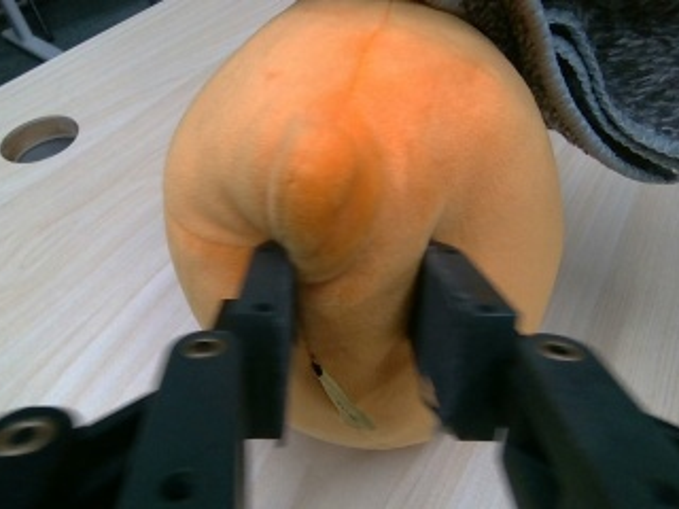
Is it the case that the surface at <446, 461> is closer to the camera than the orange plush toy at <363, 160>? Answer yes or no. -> No.
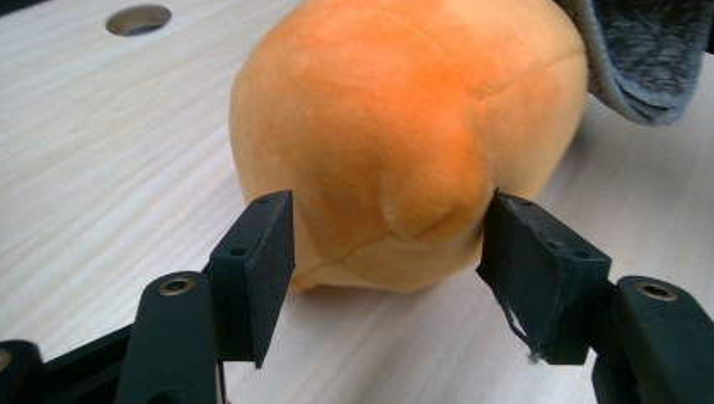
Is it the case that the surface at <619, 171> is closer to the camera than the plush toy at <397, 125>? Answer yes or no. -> No.
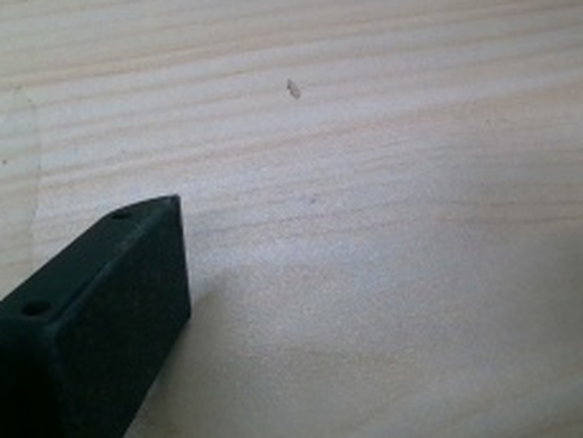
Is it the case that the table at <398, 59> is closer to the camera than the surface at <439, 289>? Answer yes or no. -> No.
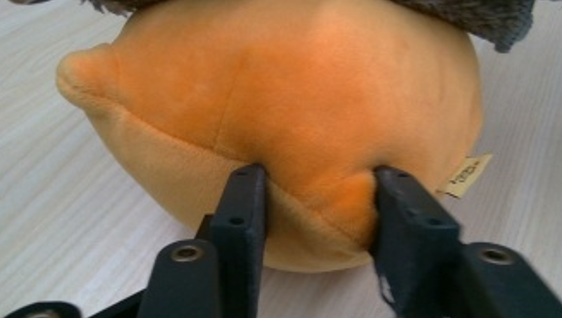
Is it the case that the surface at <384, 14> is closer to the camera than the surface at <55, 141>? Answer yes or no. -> Yes.
